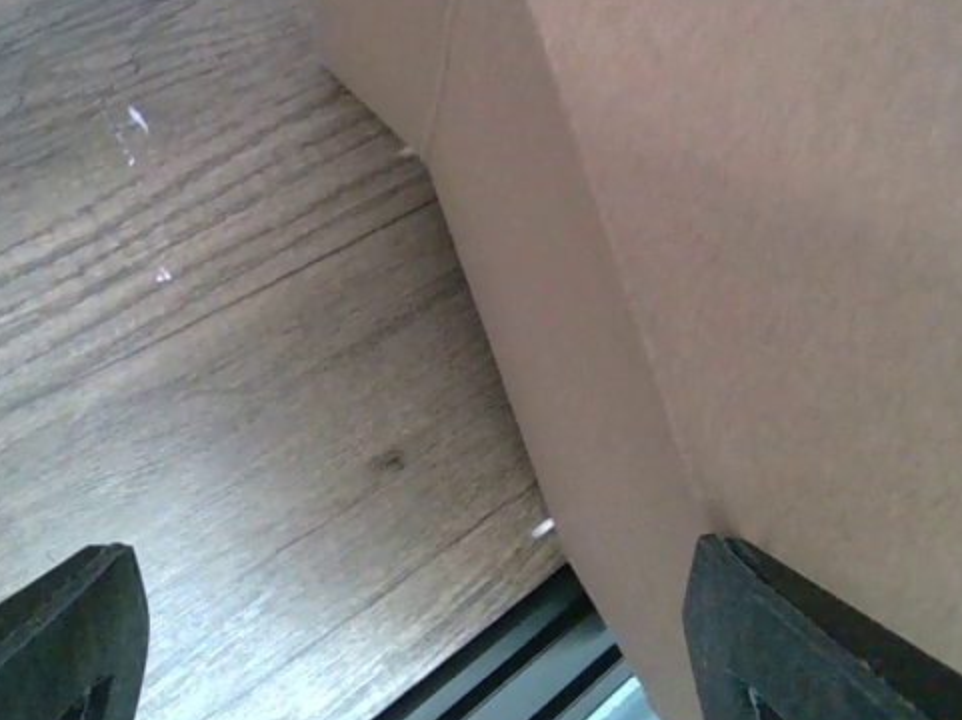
Were the wood grain at <65, 329> dragged directly away from the gripper, would it drift left or right in this view?
a. right b. left
=> b
Where should a highlight box go to cover the brown creased cardboard paper box at <709, 69>, left or right?
a. right b. left
=> a
